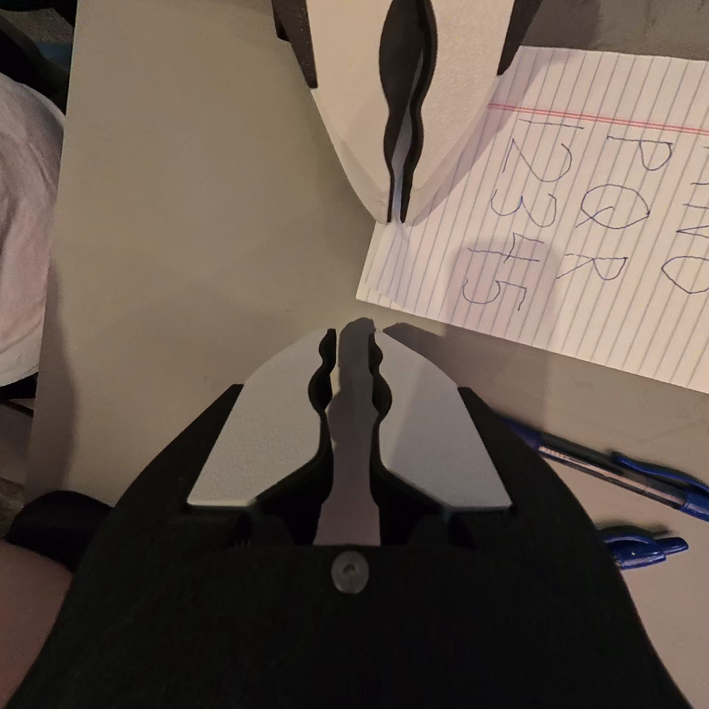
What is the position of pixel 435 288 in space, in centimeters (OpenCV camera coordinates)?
(4.2, -3.4, 15.8)

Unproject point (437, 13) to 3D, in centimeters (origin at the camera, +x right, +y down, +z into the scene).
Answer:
(2.5, -10.1, 9.3)

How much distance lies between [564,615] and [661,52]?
0.212m

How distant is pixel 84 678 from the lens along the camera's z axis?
0.037 m

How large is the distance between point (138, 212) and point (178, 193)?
0.031 meters

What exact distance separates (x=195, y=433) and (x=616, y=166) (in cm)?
19.7

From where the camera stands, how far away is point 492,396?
0.156m

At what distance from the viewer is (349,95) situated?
0.345ft

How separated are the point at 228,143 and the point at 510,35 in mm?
148

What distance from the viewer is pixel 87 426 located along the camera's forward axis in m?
0.215

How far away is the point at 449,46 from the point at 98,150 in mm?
220

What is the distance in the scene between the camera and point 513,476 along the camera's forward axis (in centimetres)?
6.8

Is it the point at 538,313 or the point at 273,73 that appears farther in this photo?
the point at 273,73

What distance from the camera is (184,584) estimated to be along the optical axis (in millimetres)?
46

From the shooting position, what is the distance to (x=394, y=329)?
165mm

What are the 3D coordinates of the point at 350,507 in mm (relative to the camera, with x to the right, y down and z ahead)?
(-2, 89, 176)

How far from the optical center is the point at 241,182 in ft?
0.585

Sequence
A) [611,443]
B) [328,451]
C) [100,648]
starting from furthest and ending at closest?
1. [611,443]
2. [328,451]
3. [100,648]

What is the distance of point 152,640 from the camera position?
0.041 meters

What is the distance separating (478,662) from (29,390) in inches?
22.67

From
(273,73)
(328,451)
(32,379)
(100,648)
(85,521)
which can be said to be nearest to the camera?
(100,648)

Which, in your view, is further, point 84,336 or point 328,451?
point 84,336

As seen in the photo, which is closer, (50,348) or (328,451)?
(328,451)
